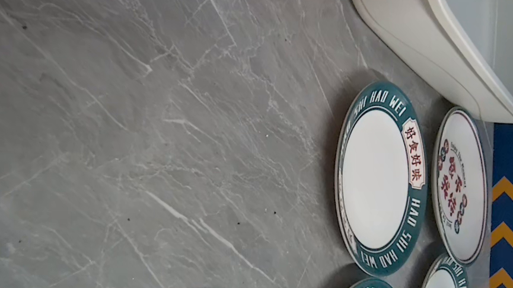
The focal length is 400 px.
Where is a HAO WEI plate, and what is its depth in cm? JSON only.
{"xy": [383, 163], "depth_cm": 41.8}
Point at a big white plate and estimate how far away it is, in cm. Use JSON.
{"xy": [458, 153], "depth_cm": 57.5}
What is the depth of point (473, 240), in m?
0.58
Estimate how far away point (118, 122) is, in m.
0.22
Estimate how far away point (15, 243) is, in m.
0.18
